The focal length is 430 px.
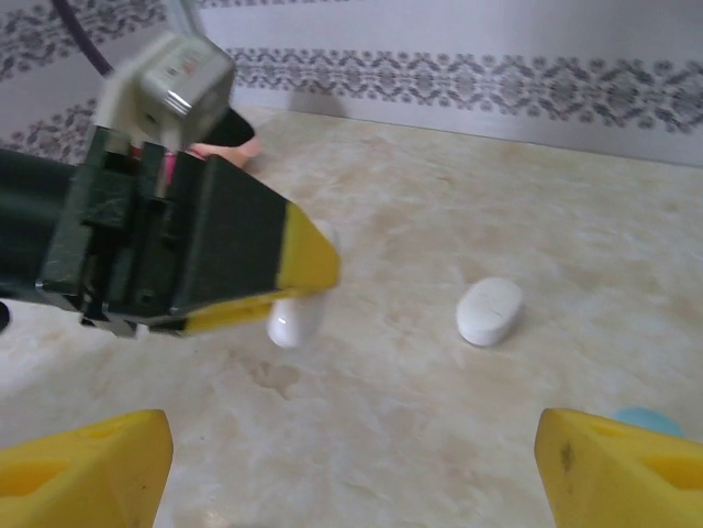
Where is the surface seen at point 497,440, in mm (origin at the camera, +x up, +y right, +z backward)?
(-112, 95, -281)

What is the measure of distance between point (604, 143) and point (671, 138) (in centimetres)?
6.4

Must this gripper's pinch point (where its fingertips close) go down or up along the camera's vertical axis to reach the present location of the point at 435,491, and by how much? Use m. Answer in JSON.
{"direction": "down", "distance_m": 0.102}

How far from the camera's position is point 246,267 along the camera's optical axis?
0.511ft

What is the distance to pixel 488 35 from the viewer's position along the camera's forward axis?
1.645 ft

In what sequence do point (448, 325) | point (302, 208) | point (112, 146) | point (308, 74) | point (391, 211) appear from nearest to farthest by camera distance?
point (112, 146) → point (448, 325) → point (391, 211) → point (302, 208) → point (308, 74)

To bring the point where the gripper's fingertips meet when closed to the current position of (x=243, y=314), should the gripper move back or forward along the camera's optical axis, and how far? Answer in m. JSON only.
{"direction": "forward", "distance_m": 0.087}

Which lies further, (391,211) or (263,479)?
(391,211)

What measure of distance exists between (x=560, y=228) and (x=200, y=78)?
363mm

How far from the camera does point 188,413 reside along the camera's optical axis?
33.9 cm

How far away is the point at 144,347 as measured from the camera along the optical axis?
0.400 meters

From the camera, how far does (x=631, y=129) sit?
473 millimetres

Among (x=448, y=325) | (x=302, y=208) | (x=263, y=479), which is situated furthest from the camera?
(x=302, y=208)

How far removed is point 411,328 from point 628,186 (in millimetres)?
292

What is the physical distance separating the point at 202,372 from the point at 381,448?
0.169m

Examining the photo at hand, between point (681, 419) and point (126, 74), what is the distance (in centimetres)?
36.0

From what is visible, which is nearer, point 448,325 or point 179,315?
point 179,315

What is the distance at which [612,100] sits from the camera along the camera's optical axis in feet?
1.533

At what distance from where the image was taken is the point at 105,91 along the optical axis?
0.553 feet

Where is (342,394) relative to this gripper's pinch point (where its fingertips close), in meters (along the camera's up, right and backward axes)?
(-0.060, -0.008, -0.235)

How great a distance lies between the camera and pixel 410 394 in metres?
0.318

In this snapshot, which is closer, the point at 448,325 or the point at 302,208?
the point at 448,325

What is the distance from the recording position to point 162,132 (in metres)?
0.190

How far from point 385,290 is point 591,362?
176 millimetres

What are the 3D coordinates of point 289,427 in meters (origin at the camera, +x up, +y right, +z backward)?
(-0.116, -0.046, -0.315)

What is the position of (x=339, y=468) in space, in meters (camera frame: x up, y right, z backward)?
(-0.133, -0.008, -0.286)

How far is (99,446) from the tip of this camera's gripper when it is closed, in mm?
48
